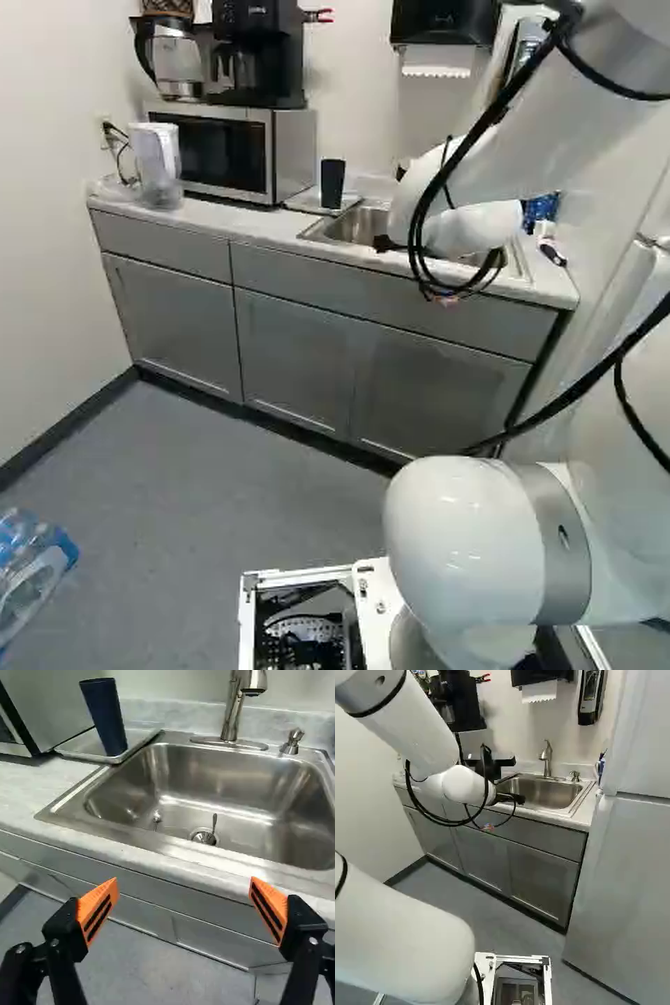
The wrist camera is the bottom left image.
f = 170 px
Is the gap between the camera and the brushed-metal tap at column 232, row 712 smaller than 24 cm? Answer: No.
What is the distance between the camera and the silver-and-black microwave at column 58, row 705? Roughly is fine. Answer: Around 51 cm.
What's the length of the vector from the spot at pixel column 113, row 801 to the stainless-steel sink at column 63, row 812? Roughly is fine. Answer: Around 15 cm.
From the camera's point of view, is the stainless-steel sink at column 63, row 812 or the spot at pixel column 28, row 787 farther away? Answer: The spot at pixel column 28, row 787.
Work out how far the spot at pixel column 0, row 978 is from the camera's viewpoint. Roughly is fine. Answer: Around 9 cm.
